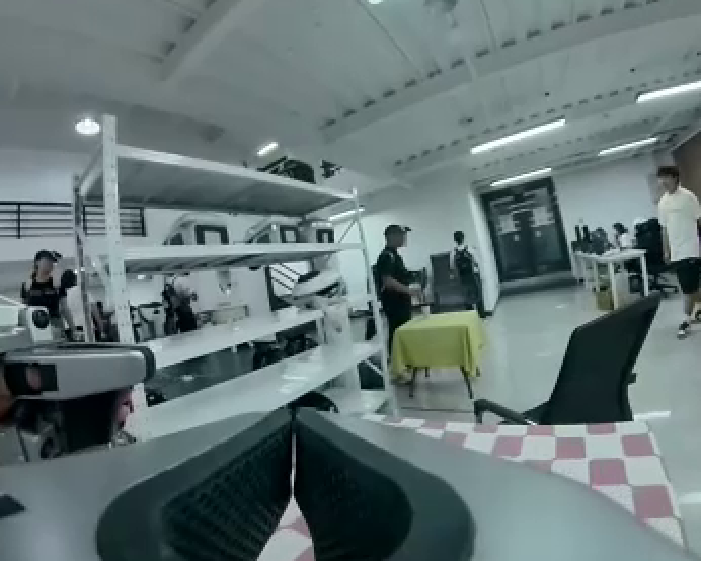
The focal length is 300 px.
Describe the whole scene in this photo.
This is a large indoor workspace with white walls, a high ceiling and long ceiling lights. A metal shelving unit stands on the left, and several people are standing or working around the room. Dark gripper fingers are in the foreground, above a checkered surface.
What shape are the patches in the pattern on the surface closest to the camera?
The patches are roughly square.
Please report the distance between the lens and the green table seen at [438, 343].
259 cm
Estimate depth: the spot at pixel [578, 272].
543 cm
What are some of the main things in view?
There are metal shelves, a cloth-covered table, an office chair, a checkered tablecloth, ceiling lights and several people.
